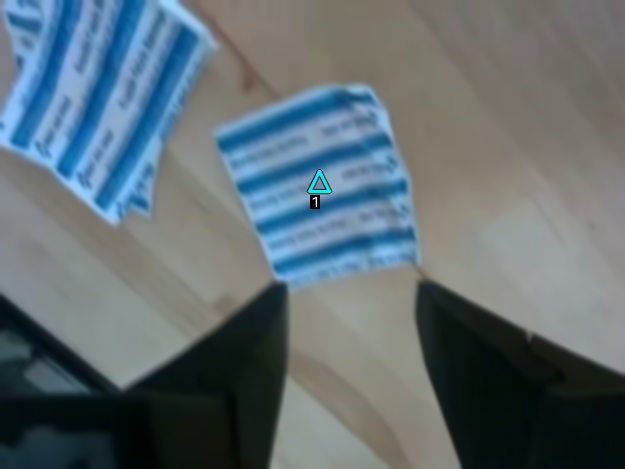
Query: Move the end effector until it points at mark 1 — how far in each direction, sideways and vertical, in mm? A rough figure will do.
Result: 11 mm left and 22 mm up.
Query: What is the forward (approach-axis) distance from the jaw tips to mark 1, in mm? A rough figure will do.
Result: 44 mm.
